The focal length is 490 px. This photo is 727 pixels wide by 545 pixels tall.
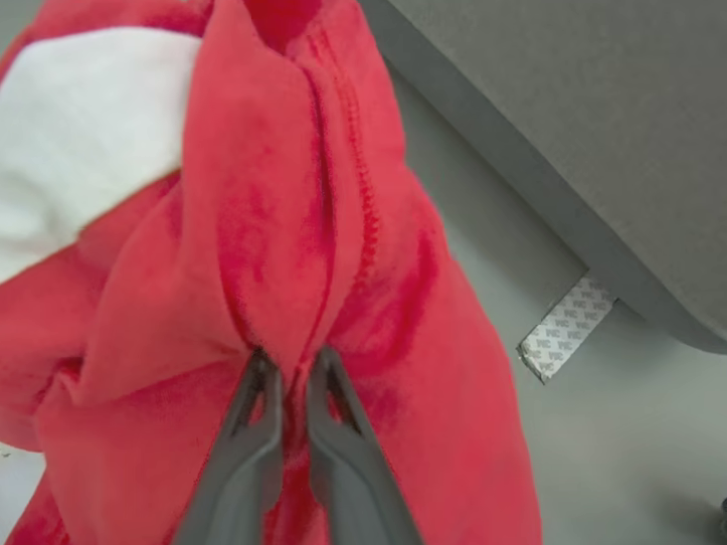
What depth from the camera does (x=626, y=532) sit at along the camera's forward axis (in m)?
0.431

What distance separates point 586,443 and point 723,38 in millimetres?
317

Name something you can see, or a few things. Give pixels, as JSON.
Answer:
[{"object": "clothing", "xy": [285, 201]}, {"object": "white trim band", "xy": [42, 151]}]

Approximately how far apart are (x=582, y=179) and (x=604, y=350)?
0.612ft

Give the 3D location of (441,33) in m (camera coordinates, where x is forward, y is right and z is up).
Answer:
(0.400, 0.057, 0.179)

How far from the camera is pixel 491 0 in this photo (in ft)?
1.187

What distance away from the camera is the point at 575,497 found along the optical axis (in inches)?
16.93

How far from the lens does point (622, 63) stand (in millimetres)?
332

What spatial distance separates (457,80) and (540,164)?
3.65 inches

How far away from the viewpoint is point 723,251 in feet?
1.168

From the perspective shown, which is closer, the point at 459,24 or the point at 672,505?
the point at 459,24

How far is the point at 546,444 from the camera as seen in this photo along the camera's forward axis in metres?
0.441

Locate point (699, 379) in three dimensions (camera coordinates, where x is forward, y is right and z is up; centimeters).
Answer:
(51.1, 32.3, -10.5)

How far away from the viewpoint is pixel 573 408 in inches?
18.19

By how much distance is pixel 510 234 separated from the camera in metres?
0.508

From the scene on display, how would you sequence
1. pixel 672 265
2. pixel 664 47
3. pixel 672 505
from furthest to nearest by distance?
1. pixel 672 505
2. pixel 672 265
3. pixel 664 47

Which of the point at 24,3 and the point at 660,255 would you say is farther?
the point at 24,3

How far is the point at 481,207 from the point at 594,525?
0.301 meters
